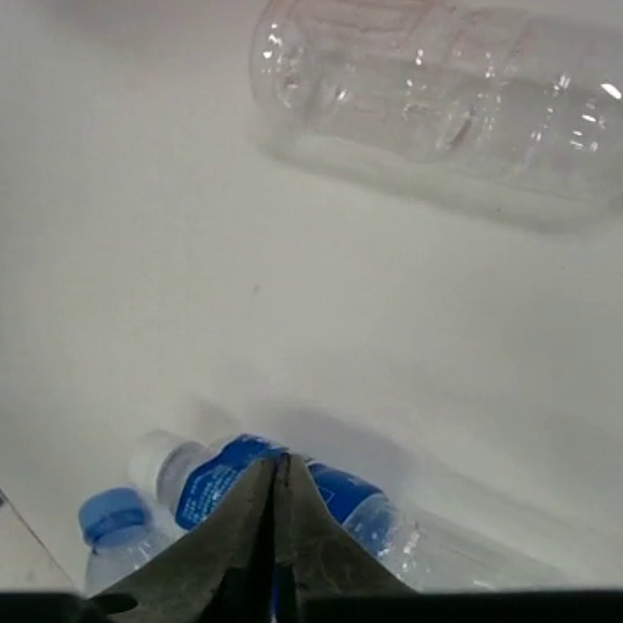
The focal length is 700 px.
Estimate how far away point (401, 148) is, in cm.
33.2
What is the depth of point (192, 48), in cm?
40.8
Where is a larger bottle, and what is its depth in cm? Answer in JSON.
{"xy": [562, 107], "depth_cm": 27.1}
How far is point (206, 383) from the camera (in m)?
0.358
